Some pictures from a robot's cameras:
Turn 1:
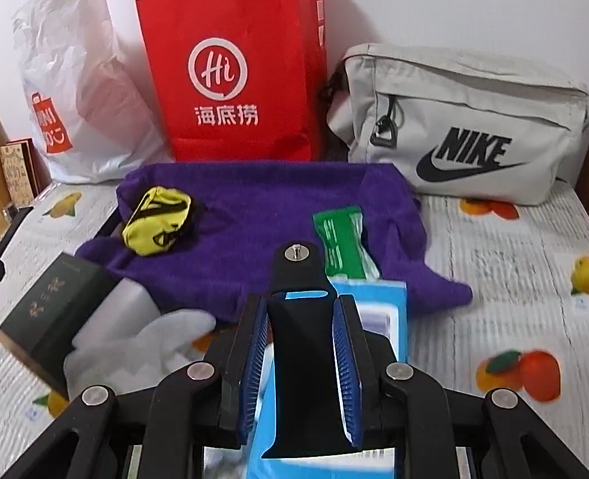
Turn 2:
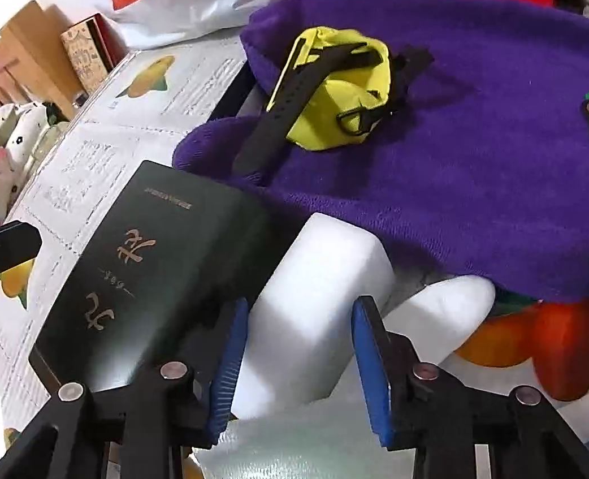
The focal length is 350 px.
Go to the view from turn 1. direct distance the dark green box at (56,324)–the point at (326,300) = 0.247 meters
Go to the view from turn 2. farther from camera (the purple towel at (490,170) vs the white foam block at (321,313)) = The purple towel
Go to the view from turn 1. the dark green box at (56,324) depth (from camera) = 0.237 meters
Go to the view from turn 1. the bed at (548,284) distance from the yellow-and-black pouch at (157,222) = 0.425 meters
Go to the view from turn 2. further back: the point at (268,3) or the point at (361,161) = The point at (268,3)
